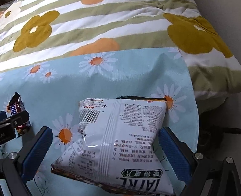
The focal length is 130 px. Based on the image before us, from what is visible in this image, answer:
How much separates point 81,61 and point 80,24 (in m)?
0.357

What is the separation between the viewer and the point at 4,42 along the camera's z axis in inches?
19.74

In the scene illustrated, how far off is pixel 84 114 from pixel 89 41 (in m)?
0.382

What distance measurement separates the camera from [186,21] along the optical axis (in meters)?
0.369

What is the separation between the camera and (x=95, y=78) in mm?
189

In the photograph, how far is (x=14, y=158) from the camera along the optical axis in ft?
0.178

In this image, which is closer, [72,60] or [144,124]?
[144,124]

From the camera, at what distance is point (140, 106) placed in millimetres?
133

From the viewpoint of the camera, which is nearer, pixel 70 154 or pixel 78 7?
pixel 70 154

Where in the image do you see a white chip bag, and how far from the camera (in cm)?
[116,141], 9.0 cm

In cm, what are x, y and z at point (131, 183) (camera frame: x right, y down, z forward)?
(1.0, 6.4, 8.0)

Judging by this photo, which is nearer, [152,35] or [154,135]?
[154,135]

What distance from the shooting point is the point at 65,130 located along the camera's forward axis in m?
0.173

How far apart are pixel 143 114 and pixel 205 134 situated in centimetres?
56.8

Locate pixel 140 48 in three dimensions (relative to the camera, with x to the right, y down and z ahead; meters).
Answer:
(0.059, -0.138, 0.340)

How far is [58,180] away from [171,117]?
0.191m

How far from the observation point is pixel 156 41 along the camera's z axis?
1.123 ft

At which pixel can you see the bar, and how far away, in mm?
[17,106], 173 mm

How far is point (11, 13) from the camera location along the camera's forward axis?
0.532 metres
